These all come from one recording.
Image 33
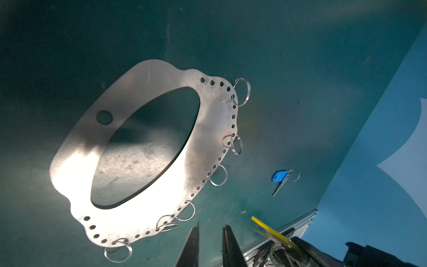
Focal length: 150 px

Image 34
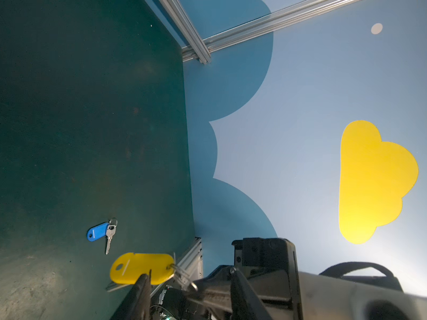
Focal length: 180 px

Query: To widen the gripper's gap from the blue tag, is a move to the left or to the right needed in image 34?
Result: Right
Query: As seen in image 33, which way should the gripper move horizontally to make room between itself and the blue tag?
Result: Left
